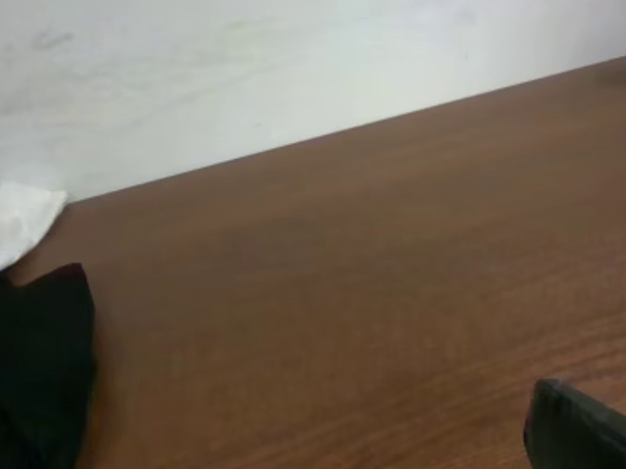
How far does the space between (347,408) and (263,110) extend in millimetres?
395

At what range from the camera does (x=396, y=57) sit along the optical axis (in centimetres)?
63.5

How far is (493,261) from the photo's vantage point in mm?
395

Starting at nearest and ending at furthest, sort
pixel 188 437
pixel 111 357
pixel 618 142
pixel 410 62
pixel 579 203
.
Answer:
pixel 188 437
pixel 111 357
pixel 579 203
pixel 618 142
pixel 410 62

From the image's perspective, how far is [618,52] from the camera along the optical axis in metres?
0.73

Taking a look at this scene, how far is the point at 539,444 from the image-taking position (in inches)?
3.81

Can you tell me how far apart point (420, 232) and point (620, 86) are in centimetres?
35.4

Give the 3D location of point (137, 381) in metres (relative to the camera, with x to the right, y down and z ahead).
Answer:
(-0.110, 0.092, 0.341)

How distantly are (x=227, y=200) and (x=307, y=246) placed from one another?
12.4cm

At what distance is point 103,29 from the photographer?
0.52 m

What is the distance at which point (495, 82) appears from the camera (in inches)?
27.36

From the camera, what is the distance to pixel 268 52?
584mm

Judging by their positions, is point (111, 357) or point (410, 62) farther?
point (410, 62)

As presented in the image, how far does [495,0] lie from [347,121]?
0.705ft

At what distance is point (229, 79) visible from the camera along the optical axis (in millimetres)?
585

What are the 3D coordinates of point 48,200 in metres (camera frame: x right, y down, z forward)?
(-0.281, -0.036, 0.564)

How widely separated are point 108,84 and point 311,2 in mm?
228

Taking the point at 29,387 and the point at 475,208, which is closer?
the point at 29,387

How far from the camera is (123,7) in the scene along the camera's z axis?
1.694ft

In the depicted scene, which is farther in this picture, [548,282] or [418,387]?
[548,282]

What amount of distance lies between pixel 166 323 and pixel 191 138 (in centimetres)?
27.9

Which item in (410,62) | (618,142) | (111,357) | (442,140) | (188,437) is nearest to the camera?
(188,437)

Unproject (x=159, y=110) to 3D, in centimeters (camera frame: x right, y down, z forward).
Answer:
(-16.5, -13.3, 57.7)
